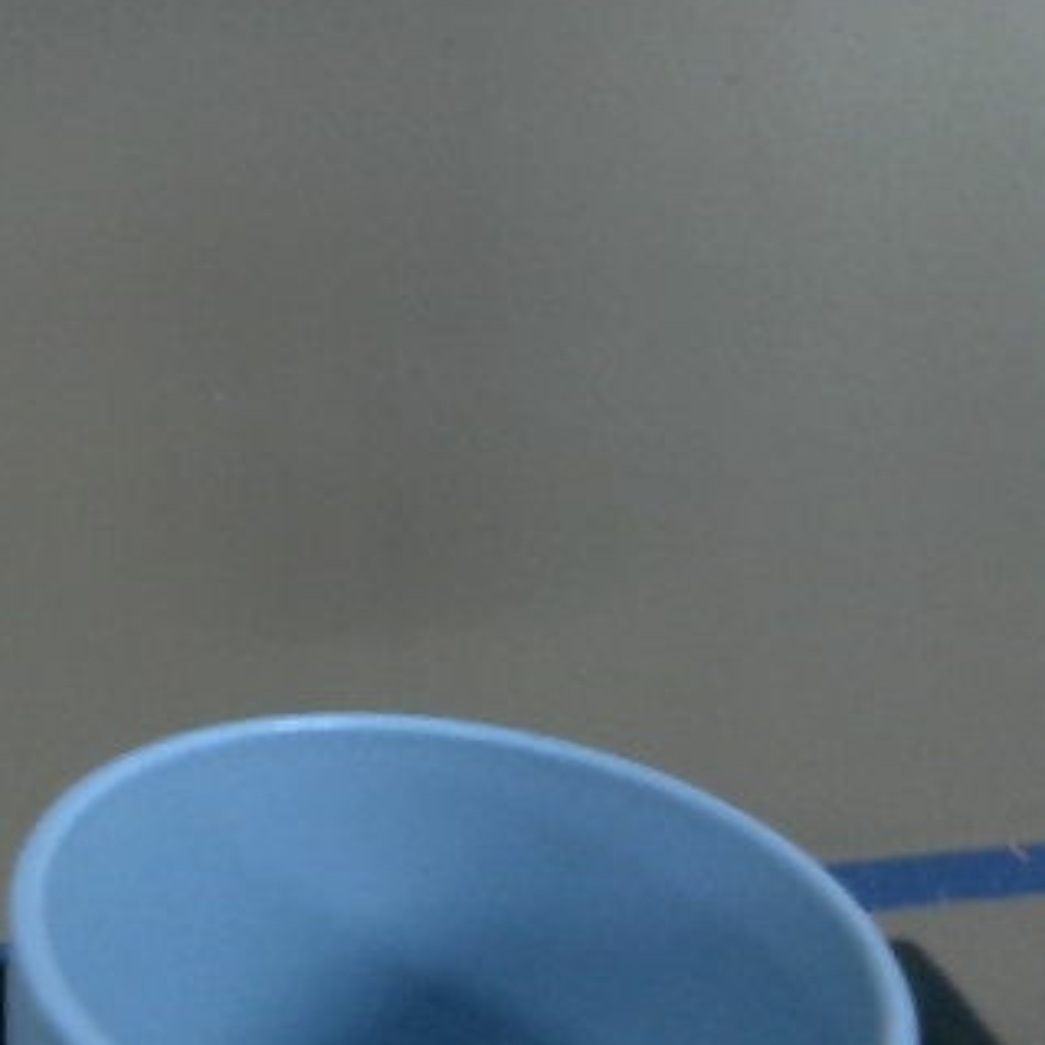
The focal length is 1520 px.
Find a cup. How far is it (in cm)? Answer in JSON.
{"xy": [358, 974], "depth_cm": 16.1}
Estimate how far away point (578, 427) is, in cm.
27.6
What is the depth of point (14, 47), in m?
0.264
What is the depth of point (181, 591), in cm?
26.8
